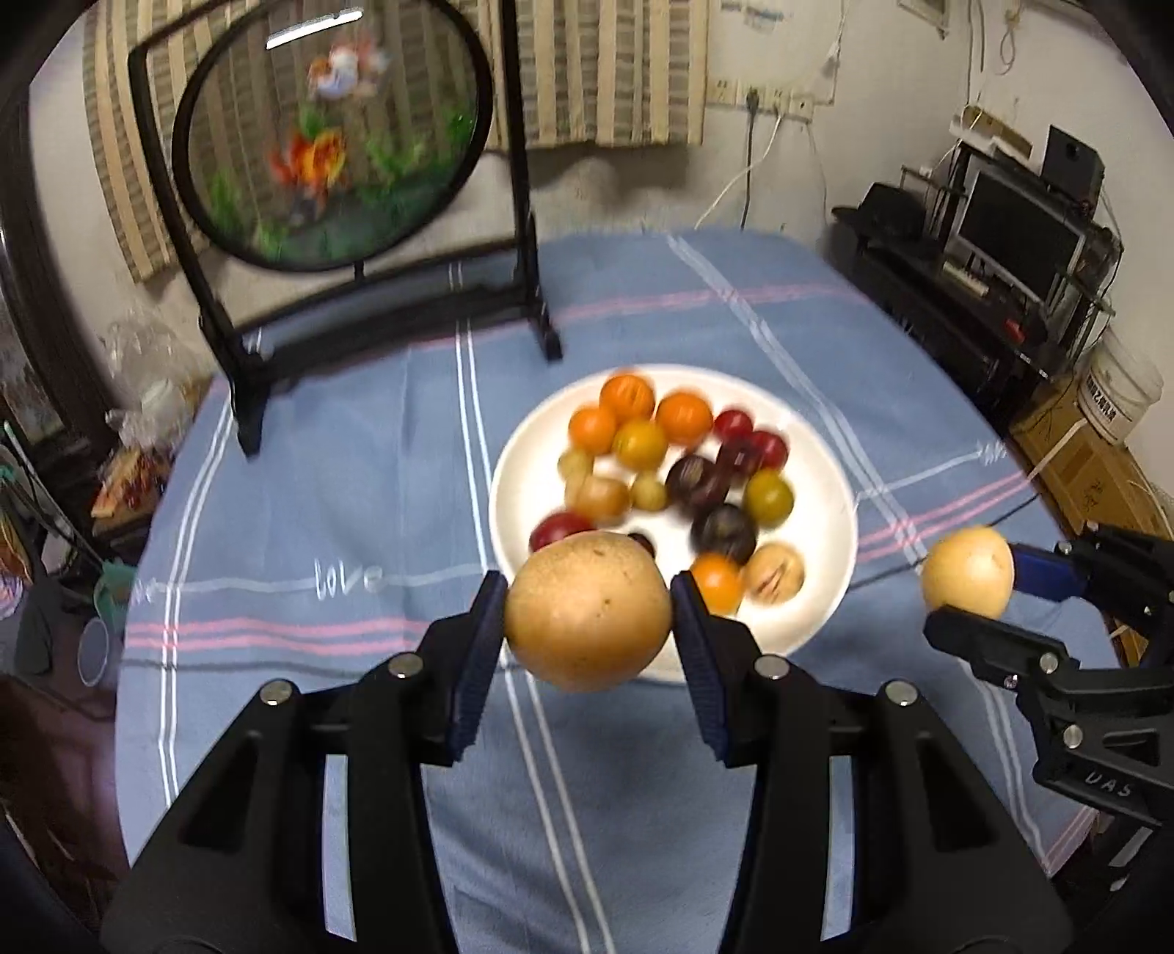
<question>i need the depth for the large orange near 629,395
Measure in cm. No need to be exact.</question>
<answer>~34 cm</answer>
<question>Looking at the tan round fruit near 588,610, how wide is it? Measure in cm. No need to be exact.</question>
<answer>~4 cm</answer>
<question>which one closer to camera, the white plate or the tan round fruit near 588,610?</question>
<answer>the tan round fruit</answer>
